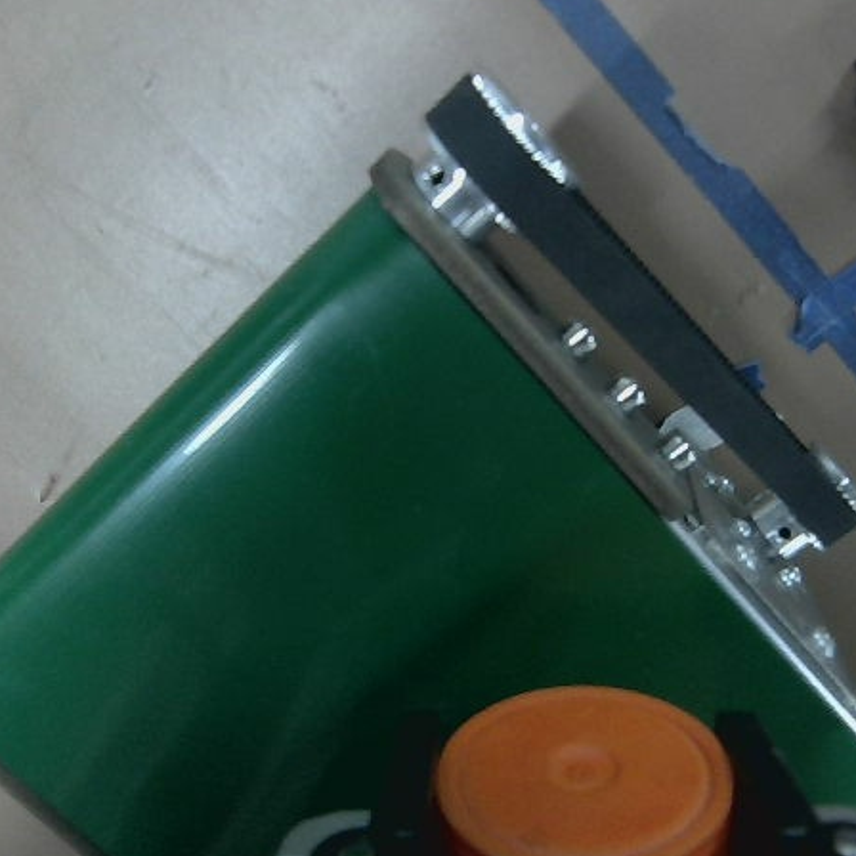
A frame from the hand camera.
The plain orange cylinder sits 0.03 m from the gripper's fingertips.
